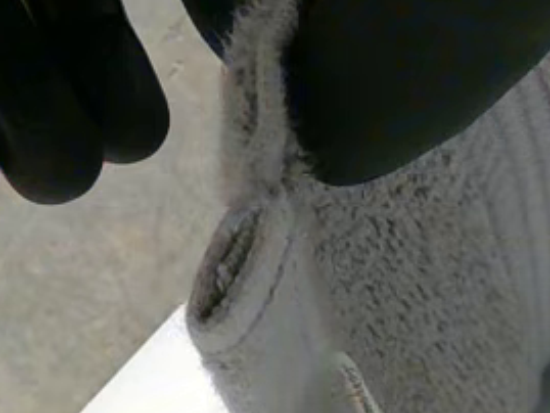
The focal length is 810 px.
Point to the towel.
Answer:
[463,309]

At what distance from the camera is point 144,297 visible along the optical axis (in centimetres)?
58.4

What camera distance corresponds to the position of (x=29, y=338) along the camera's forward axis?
1.827ft

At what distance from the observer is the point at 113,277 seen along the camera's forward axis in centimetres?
57.5

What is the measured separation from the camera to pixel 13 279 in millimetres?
548

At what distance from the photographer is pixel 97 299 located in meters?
0.572
